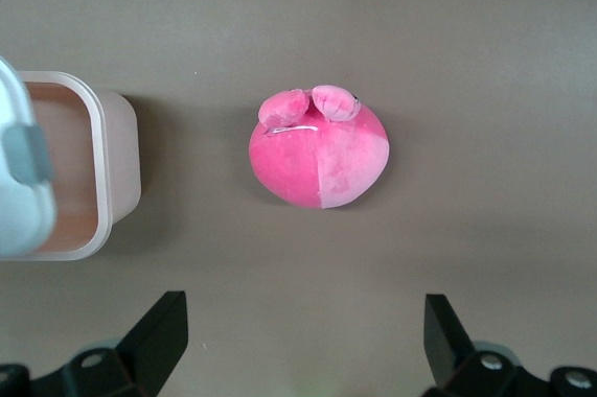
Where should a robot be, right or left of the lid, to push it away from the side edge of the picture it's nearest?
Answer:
Left
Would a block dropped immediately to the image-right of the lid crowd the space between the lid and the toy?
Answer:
Yes
